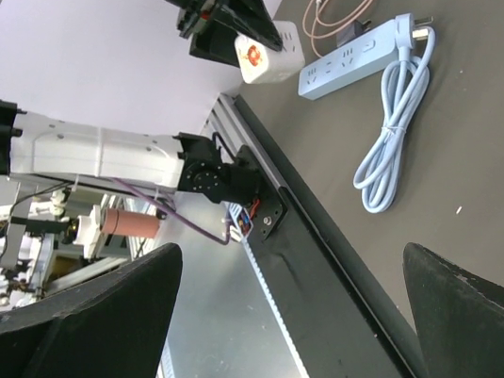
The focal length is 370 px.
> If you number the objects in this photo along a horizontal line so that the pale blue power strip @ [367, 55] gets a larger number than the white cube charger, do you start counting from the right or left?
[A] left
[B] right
A
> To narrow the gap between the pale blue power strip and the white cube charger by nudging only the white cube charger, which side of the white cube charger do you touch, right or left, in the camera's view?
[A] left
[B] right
A
